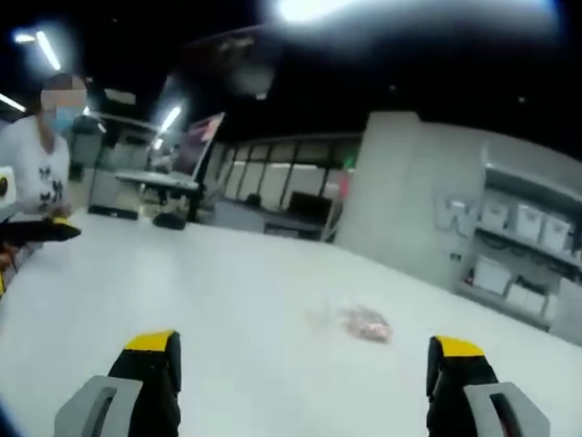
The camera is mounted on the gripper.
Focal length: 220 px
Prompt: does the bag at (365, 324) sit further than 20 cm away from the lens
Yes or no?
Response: Yes

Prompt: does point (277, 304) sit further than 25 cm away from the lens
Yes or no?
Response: Yes

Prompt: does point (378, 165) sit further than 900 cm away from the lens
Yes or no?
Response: No

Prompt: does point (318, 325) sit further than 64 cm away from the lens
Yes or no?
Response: No

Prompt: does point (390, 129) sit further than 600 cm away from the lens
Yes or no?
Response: No

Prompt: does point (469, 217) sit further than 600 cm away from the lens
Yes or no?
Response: No

